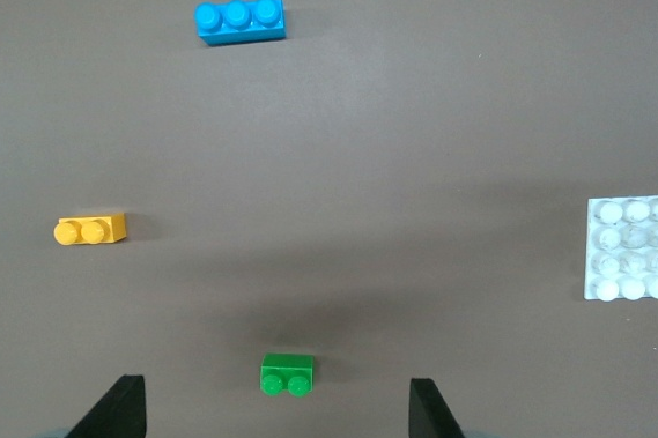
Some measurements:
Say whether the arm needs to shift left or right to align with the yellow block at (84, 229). That's left.
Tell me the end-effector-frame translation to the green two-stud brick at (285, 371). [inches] It's 0.7 in to the left, 6.1 in down and 14.2 in forward.
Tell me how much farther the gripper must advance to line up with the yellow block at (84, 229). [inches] Approximately 13.5 in.
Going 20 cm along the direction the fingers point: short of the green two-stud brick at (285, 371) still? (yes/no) Yes.
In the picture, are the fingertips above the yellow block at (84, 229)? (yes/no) No.
